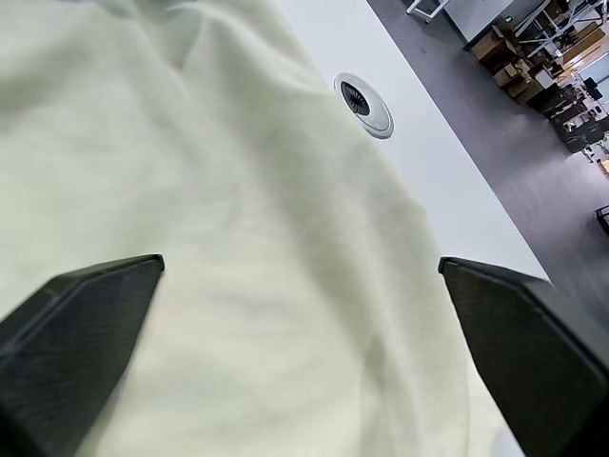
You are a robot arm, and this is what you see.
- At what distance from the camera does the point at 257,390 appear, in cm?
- Somewhere near 10.0 cm.
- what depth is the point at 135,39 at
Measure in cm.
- About 13.6 cm from the camera.
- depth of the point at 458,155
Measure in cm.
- Roughly 30.8 cm.
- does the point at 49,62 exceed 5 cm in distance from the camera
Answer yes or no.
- yes
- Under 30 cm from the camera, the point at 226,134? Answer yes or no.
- yes
